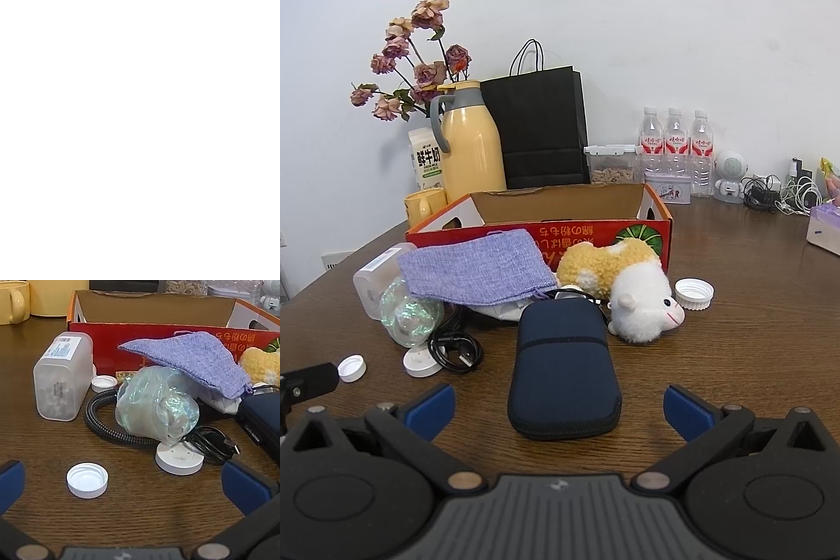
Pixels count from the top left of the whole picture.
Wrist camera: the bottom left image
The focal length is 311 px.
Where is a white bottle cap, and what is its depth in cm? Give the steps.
Location: (87, 479)
Endpoints: (66, 480), (108, 480)
Apparent size = 108 − 66 = 42 px
Physical size ≈ 3.1 cm
Depth = focal length × physical size / apparent size = 311 × 3.1 / 42 = 23.0 cm
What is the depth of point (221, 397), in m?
0.29
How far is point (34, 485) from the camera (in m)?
0.22
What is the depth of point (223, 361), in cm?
33.0
